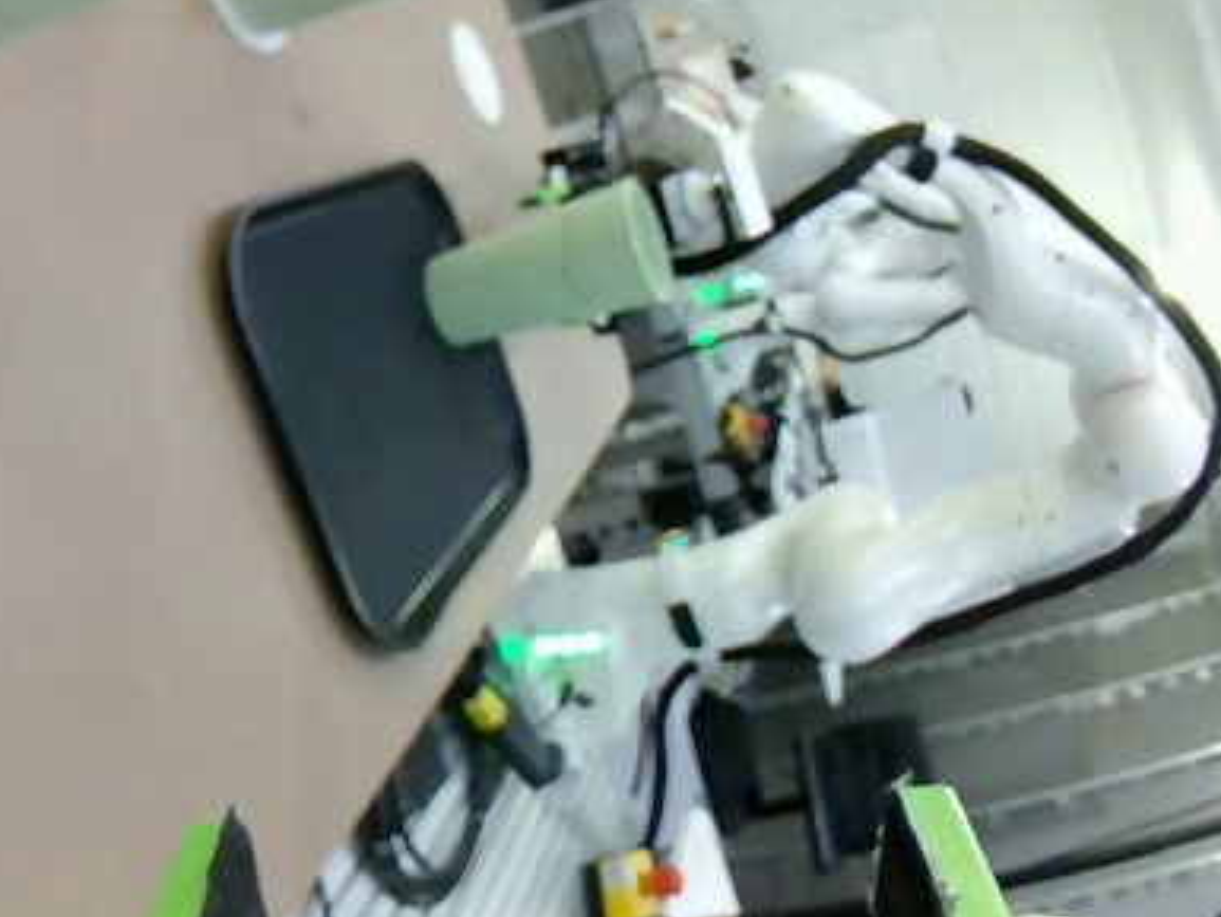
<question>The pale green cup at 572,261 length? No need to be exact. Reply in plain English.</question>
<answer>I'd put the pale green cup at 572,261 at 17 centimetres.</answer>
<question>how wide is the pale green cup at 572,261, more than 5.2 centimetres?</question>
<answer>Yes.</answer>
